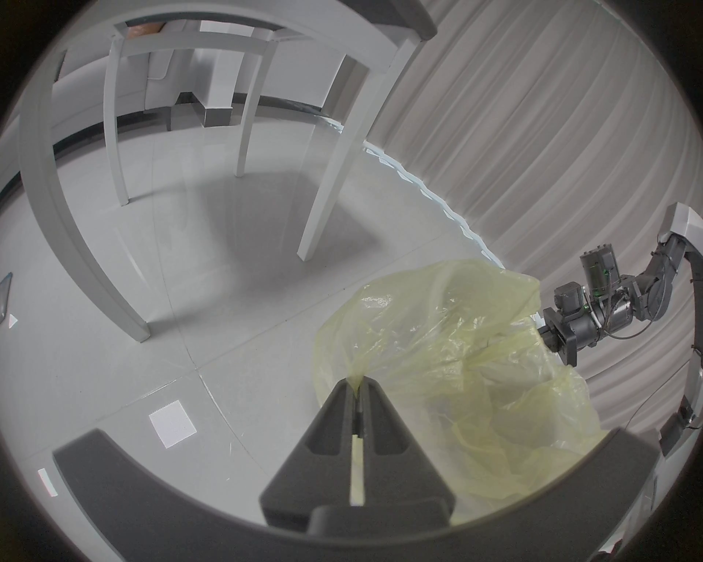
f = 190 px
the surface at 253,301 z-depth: 0.305 m.
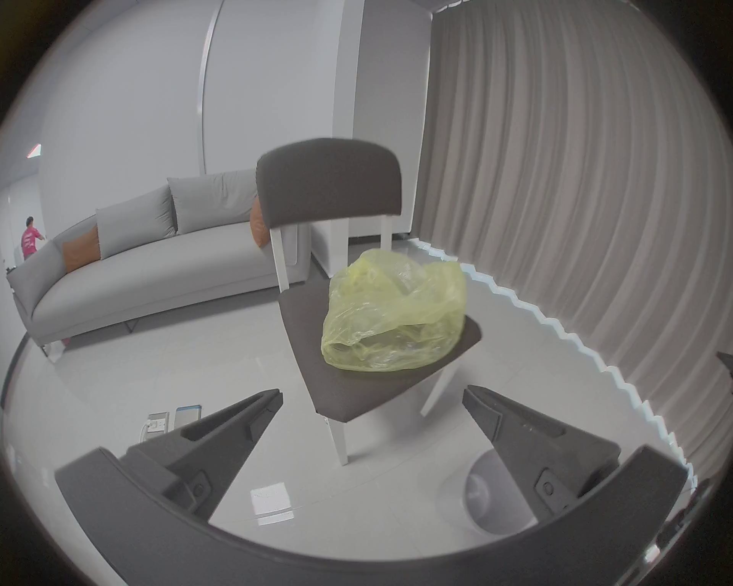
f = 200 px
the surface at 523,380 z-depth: 0.743 m.
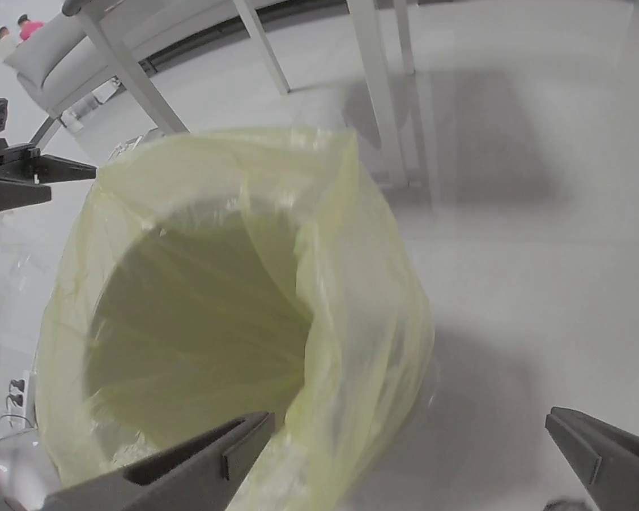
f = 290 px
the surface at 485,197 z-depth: 0.392 m.
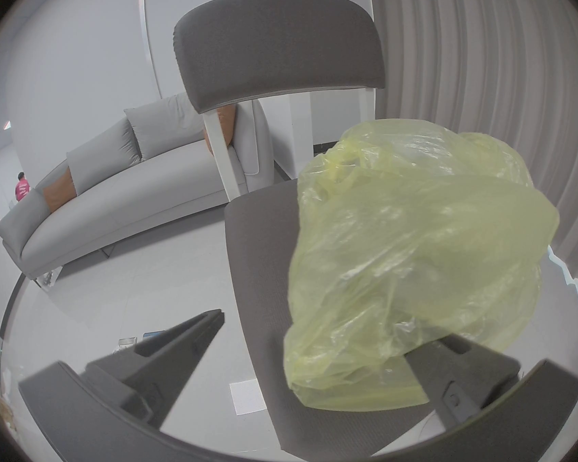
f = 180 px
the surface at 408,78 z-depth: 1.014 m.
